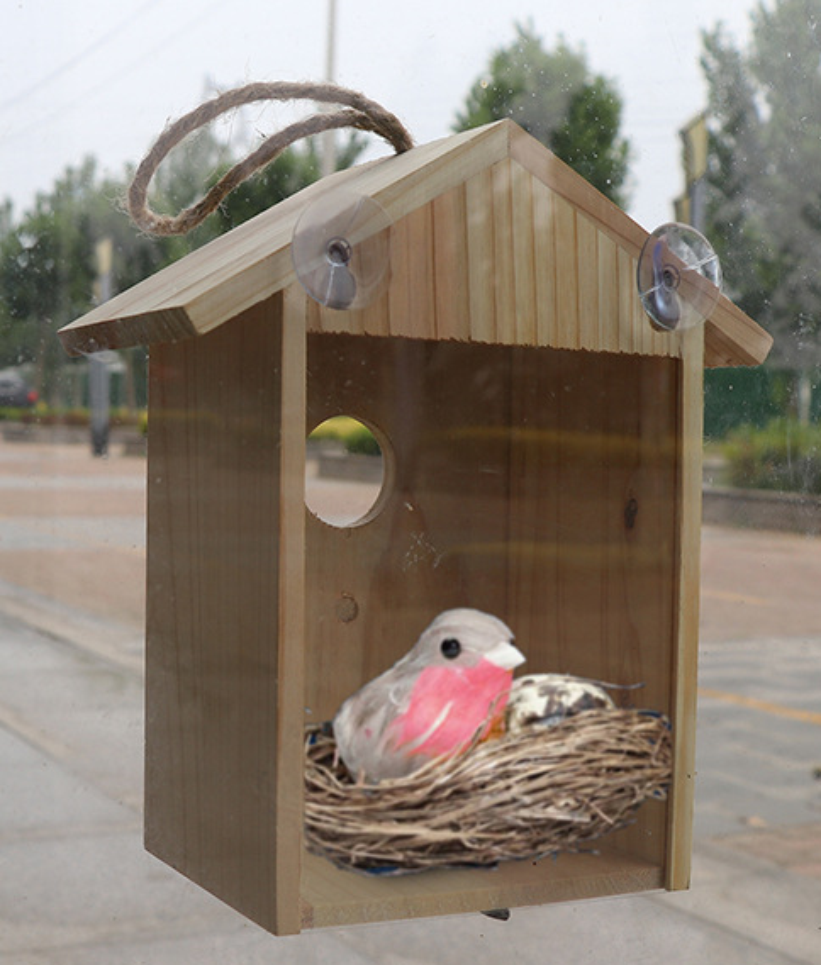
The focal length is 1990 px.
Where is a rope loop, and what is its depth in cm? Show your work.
Position in the image: (263, 153)
Endpoints: (128, 194), (368, 99)
Span in the image = sqrt((368 - 128)^2 + (194 - 99)^2) = 258 px
Actual span ≈ 8.9 cm
Depth = focal length * actual span / span in the image = 1990 * 8.9 / 258 = 68.6 cm
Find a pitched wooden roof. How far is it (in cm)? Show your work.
Position in the image: (396, 192)
Endpoints: (60, 334), (635, 223)
Span in the image = sqrt((635 - 60)^2 + (334 - 223)^2) = 586 px
Actual span ≈ 18.7 cm
Depth = focal length * actual span / span in the image = 1990 * 18.7 / 586 = 63.5 cm
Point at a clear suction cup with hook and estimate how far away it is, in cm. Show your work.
Position in the image: (341, 250)
Endpoints: (340, 309), (343, 189)
Span in the image = sqrt((343 - 340)^2 + (309 - 189)^2) = 120 px
Actual span ≈ 3.6 cm
Depth = focal length * actual span / span in the image = 1990 * 3.6 / 120 = 59.7 cm
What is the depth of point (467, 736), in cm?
66.8
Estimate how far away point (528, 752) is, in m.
0.663
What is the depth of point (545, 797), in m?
0.660
